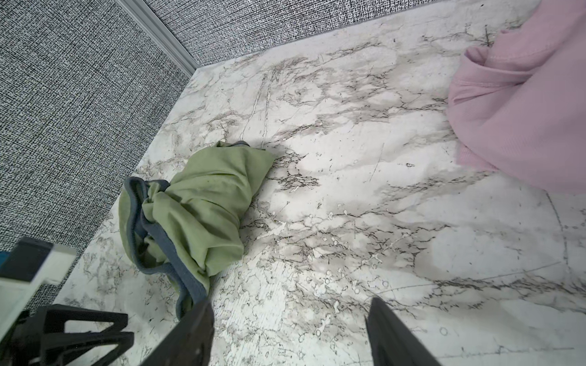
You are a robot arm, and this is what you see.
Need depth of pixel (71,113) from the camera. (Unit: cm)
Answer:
55.2 centimetres
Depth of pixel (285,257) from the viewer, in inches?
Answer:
11.4 inches
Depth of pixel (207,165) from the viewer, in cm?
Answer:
33.3 centimetres
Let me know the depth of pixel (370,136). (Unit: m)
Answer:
0.309 metres
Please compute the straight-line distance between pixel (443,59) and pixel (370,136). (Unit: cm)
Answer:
13.7 centimetres
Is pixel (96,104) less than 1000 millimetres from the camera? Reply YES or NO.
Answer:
YES
